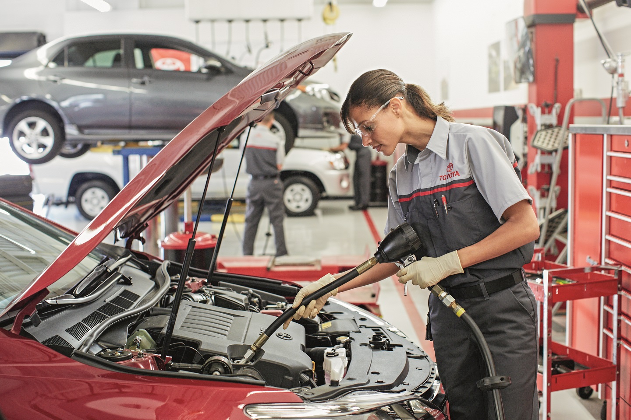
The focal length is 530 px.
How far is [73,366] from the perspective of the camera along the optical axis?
1345 mm

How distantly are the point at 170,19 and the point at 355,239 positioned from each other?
768 cm

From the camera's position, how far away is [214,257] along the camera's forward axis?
2238mm

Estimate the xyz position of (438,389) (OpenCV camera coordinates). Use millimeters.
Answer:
(392, 571, 1689)

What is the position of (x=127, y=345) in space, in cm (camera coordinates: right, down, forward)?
(-59, 42, 166)

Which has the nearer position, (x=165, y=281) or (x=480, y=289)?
(x=480, y=289)

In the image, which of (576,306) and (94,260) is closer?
(94,260)

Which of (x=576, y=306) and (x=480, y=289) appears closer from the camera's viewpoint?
(x=480, y=289)

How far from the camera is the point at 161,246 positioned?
392cm

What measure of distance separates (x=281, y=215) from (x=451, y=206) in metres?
4.66

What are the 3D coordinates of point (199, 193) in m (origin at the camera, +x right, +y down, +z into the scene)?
(-1.84, -0.26, 8.45)

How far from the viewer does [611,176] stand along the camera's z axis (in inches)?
113

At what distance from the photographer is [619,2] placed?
127 inches

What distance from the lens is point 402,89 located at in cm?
167

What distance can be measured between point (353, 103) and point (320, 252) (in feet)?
17.2

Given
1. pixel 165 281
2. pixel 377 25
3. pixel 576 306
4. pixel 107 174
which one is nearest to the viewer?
pixel 165 281

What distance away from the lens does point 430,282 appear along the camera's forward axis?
1.60m

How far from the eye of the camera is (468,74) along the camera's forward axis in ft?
32.7

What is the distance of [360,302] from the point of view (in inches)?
137

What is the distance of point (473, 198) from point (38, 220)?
178 cm

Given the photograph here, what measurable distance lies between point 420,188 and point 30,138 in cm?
491

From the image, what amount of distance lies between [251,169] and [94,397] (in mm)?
4864

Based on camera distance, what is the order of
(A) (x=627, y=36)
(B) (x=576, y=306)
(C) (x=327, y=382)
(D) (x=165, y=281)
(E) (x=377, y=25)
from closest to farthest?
(C) (x=327, y=382) < (D) (x=165, y=281) < (B) (x=576, y=306) < (A) (x=627, y=36) < (E) (x=377, y=25)
